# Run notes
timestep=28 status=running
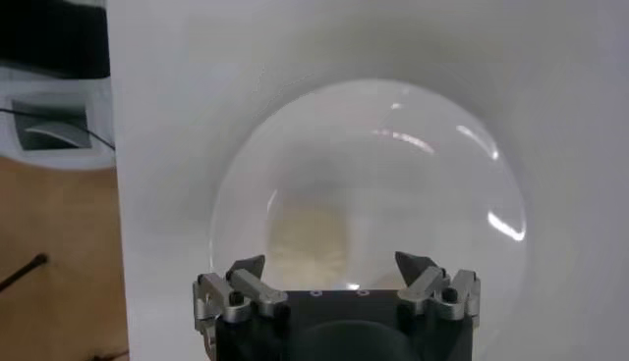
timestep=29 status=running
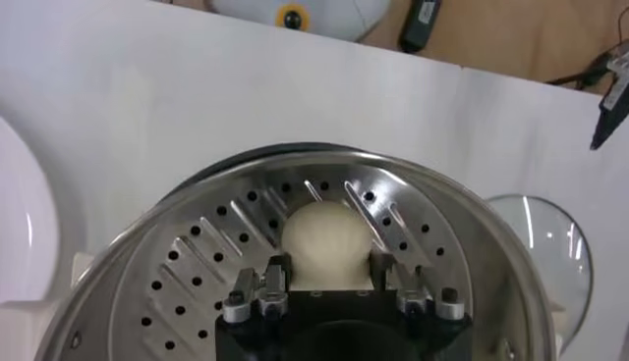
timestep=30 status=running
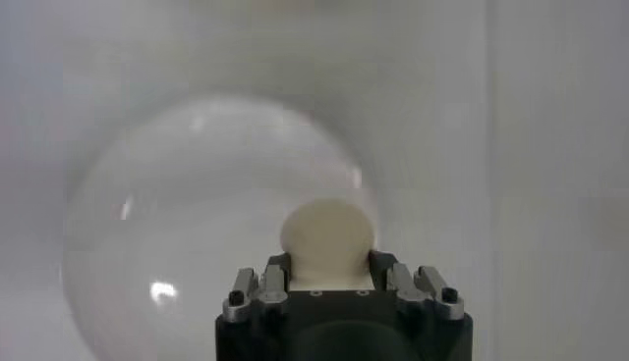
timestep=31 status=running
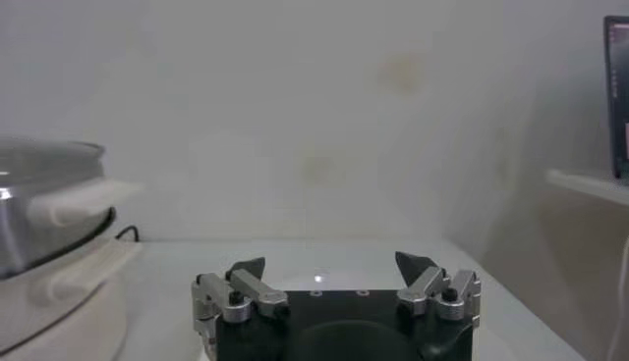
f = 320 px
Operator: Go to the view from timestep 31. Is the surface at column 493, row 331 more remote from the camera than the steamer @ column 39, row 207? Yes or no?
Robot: yes
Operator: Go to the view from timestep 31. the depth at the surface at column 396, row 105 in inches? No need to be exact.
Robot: 24
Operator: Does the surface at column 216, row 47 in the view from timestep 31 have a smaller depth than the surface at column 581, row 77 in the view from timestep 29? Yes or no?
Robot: yes
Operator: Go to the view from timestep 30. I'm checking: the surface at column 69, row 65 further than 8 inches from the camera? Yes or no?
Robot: yes
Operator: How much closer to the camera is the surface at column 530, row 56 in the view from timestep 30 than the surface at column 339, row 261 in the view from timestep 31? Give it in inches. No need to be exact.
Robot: 5
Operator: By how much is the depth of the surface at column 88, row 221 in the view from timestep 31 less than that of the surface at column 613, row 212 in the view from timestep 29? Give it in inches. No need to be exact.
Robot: 7
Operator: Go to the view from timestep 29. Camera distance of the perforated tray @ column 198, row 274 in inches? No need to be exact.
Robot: 9
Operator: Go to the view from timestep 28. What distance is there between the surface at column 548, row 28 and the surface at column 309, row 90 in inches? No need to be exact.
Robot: 10
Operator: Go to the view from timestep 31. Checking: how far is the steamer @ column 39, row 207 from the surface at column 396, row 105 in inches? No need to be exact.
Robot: 21
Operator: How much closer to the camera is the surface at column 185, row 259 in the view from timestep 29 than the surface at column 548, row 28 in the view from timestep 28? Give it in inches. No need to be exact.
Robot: 4
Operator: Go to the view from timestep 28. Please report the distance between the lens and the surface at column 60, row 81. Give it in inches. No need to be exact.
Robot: 30
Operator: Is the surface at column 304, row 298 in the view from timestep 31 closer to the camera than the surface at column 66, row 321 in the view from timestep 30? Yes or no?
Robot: yes
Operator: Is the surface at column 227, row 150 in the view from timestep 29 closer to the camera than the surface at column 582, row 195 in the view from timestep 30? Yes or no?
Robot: yes
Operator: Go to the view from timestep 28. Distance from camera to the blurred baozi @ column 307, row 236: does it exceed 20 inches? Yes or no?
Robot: no
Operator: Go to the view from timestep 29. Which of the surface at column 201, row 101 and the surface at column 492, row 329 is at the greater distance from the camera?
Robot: surface at column 201, row 101
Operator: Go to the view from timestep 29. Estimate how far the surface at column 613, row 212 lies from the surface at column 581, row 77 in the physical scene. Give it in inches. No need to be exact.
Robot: 39
